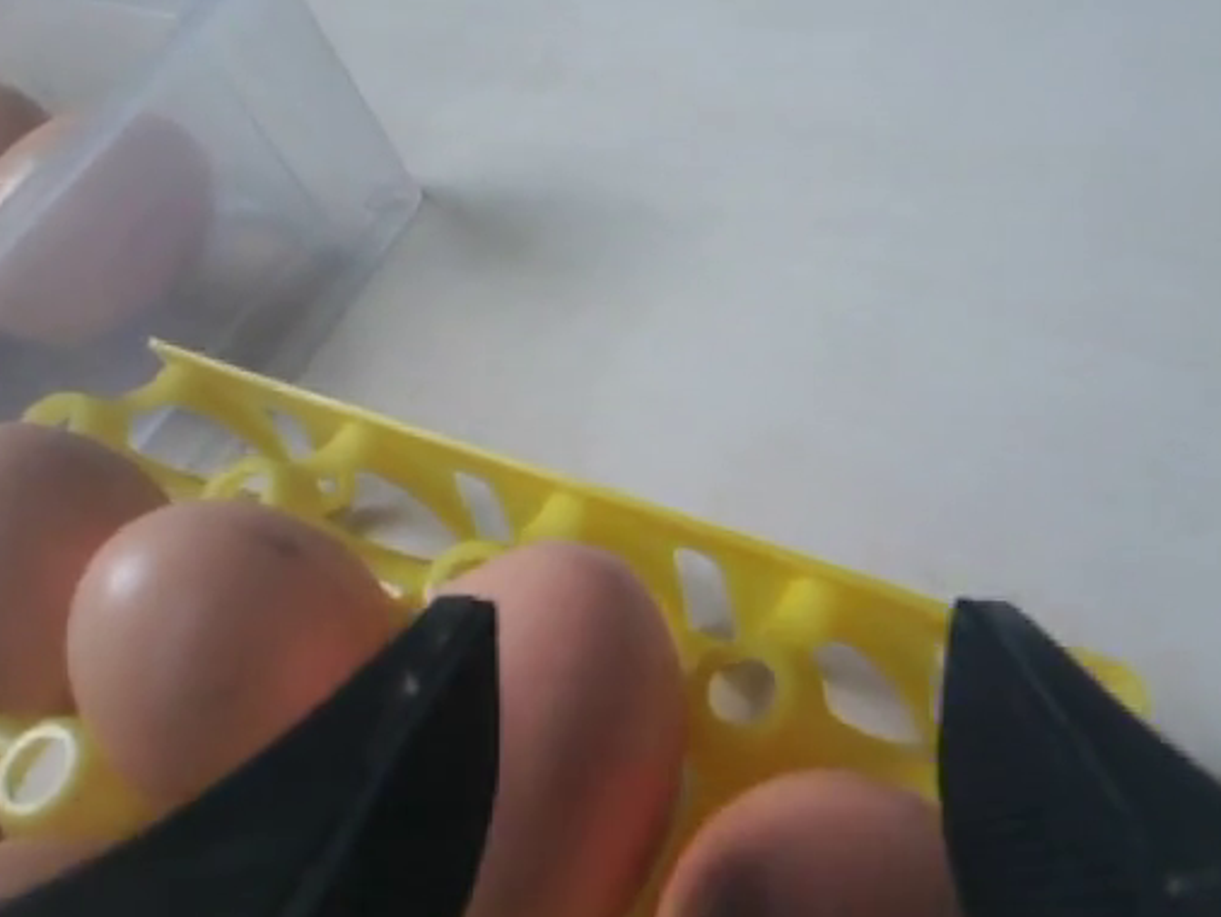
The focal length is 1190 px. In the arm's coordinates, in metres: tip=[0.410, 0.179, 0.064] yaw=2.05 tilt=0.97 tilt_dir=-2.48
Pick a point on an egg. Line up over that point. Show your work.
Egg: pixel (809, 884)
Going straight down, the gripper lands at: (780, 760)
Error right in the picture ≈ 0.005 m
Error up in the picture ≈ -0.015 m
Picture right, in the arm's axes = (cos(yaw), sin(yaw)) = (cos(2.05), sin(2.05)) = (-0.461, 0.887)
Picture up, in the arm's axes = (-sin(yaw), cos(yaw)) = (-0.887, -0.461)
Move = error right × picture right + error up × picture up = 0.005 × (-0.461, 0.887) + (-0.015) × (-0.887, -0.461) = (0.011, 0.011) m
New position = tip + move = (0.410, 0.179) + (0.011, 0.011) = (0.421, 0.190) m
Distance to move = √(0.011² + 0.011²) = 0.016 m
Already lined up (within 0.02 m)? 0.016 < 0.02, so yes
